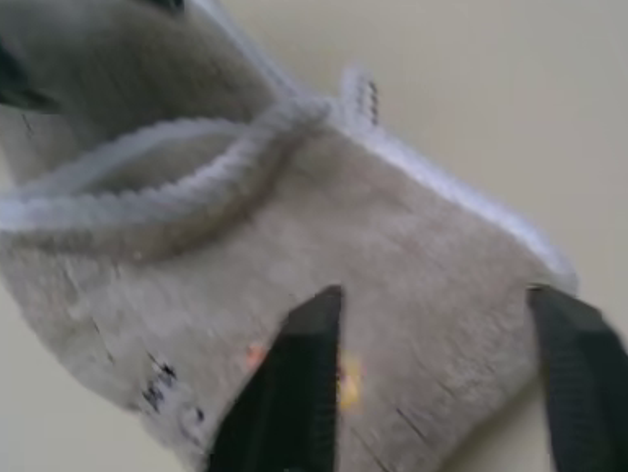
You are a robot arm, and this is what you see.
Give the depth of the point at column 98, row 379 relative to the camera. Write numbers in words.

twenty-one centimetres

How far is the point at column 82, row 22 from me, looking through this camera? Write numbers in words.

twenty-nine centimetres

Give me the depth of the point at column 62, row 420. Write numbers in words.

twenty-two centimetres

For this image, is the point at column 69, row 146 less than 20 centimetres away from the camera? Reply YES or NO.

NO

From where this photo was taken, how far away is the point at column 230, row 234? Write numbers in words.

twenty-three centimetres

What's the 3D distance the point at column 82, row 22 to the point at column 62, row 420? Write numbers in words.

seventeen centimetres

